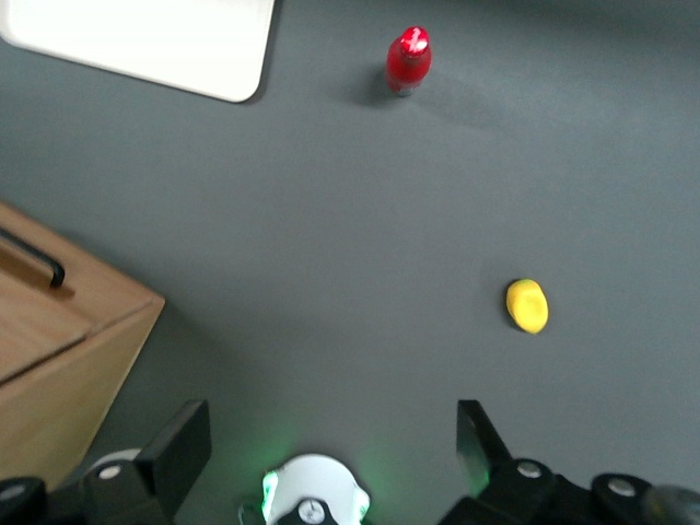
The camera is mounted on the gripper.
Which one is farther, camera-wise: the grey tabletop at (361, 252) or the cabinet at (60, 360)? grey tabletop
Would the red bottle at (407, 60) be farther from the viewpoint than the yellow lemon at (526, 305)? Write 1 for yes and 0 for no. 0
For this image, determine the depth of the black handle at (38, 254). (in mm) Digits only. 532
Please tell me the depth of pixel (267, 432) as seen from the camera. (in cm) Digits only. 73.7
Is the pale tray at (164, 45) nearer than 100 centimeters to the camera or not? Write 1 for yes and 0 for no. 1
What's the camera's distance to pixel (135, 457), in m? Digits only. 0.108
